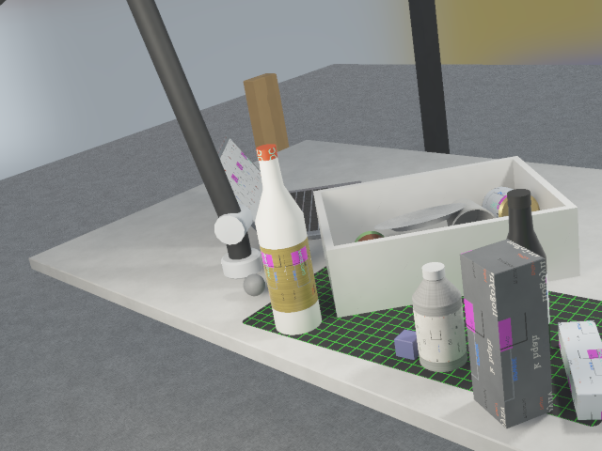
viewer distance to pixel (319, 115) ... 5.54 m
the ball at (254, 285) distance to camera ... 1.36 m
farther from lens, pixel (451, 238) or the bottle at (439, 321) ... Pixel (451, 238)
